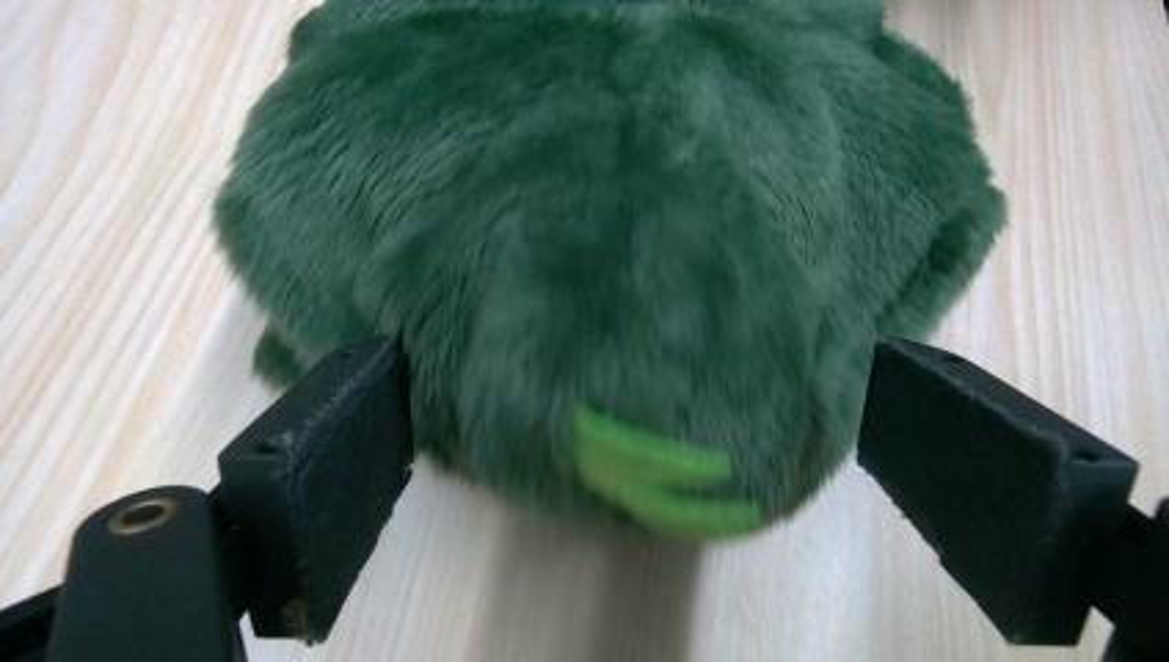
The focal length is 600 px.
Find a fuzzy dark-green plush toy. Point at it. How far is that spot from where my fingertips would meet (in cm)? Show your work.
Where the fingertips would meet: at (638, 365), depth ≈ 11.2 cm
Fuzzy dark-green plush toy: at (643, 197), depth ≈ 11.0 cm
Forward = object depth - fingertip depth = 11.0 - 11.2 = -0.2 cm
Right of the fingertips ≈ 0.1 cm
Down from the fingertips ≈ -3.1 cm
Distance = √(forward² + right² + down²) = √((-0.2)² + 0.1² + (-3.1)²) = 3.1 cm
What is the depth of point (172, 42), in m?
0.191
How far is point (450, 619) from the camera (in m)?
0.132
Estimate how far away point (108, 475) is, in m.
0.140
